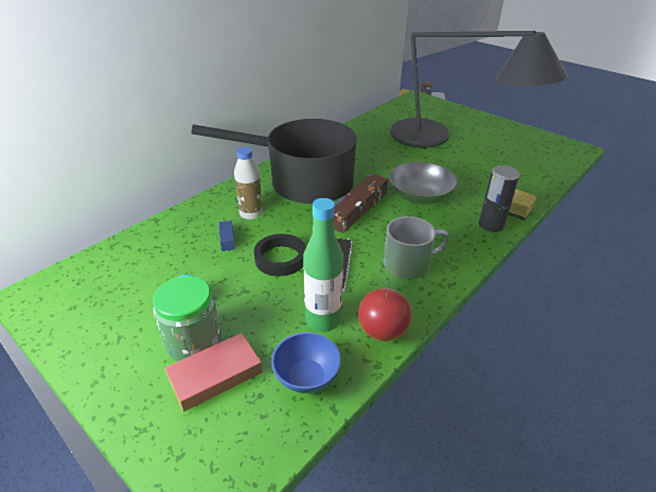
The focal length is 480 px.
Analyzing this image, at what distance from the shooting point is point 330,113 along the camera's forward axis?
143.3 cm

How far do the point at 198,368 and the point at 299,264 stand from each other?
278mm

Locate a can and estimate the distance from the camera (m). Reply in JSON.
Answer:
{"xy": [498, 198], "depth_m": 0.942}

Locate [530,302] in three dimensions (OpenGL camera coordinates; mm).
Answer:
(887, -249, -2101)

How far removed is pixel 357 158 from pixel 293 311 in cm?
55.6

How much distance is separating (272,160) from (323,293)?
43.8 cm

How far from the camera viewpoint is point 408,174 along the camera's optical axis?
1.14 m

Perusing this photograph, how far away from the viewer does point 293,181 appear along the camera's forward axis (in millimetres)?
1049

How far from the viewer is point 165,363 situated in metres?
0.73

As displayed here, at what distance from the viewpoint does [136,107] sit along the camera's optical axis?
3.157 ft

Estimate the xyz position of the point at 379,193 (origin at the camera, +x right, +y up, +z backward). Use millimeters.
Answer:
(117, 118, -1077)

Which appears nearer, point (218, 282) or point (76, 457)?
point (218, 282)

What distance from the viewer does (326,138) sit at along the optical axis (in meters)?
1.18

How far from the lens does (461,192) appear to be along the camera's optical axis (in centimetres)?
111.8

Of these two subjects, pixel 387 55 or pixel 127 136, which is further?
pixel 387 55

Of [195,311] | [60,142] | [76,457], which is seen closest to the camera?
[195,311]

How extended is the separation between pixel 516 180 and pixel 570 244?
1.74m

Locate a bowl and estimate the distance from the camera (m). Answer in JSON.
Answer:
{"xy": [422, 182], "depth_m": 1.136}

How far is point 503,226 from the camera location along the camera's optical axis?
3.252 ft

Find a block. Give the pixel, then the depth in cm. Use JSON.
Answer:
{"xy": [227, 235], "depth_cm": 94.0}
